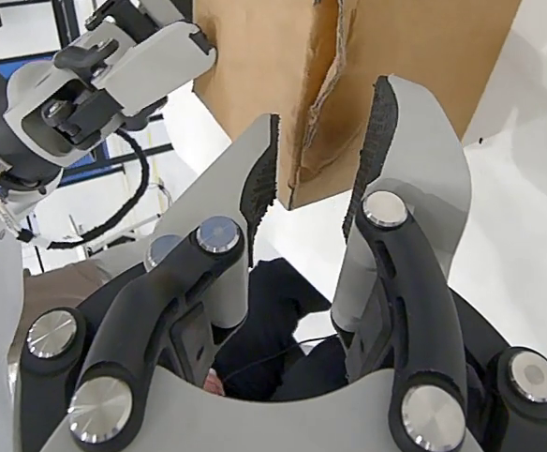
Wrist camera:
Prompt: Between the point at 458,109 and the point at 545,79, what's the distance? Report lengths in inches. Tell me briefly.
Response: 1.2 inches or so.

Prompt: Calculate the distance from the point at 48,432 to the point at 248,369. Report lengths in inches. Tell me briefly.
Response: Around 34.9 inches.

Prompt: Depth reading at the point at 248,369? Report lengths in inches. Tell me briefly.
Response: Roughly 36.3 inches.

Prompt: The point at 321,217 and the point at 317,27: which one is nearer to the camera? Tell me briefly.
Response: That would be the point at 317,27.

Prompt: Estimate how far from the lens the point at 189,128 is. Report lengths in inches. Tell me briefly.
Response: Depth: 18.4 inches.

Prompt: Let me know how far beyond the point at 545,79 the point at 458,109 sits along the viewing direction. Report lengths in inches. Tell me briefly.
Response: 0.9 inches, approximately.

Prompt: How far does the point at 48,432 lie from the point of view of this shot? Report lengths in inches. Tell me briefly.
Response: Approximately 2.7 inches.

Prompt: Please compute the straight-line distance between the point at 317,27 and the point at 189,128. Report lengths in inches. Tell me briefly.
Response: I get 14.9 inches.

